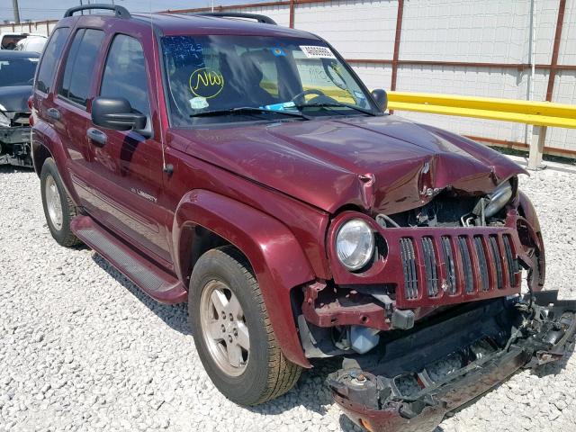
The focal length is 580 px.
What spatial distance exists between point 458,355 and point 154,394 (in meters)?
1.76

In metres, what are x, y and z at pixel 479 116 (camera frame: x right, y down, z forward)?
(3.08, -1.60, 9.30)

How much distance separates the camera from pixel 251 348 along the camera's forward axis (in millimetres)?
2947

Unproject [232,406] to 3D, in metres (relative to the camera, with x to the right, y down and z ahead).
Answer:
(-0.32, 1.09, 3.29)

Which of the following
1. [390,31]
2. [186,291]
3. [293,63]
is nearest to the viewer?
[186,291]

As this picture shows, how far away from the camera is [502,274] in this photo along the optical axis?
2.95 metres

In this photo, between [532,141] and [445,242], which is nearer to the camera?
[445,242]

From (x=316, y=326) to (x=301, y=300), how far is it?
143 mm

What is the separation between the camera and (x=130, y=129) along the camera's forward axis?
3.71 meters

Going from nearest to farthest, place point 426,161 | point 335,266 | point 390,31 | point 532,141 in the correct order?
point 335,266 → point 426,161 → point 532,141 → point 390,31

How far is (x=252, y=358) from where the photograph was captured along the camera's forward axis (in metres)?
2.96

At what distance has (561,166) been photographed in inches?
350

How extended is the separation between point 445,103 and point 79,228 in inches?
272

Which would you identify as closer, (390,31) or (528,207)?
(528,207)

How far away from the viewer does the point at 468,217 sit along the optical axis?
10.9 ft

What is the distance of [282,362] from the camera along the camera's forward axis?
2.91 m

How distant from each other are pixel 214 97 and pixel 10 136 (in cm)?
618

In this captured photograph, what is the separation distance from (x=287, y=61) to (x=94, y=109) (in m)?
1.50

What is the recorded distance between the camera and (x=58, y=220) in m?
5.82

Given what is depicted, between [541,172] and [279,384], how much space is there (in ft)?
22.1

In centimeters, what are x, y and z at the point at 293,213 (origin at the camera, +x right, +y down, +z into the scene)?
(3, -1, 274)

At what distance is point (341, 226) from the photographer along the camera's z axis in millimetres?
2639
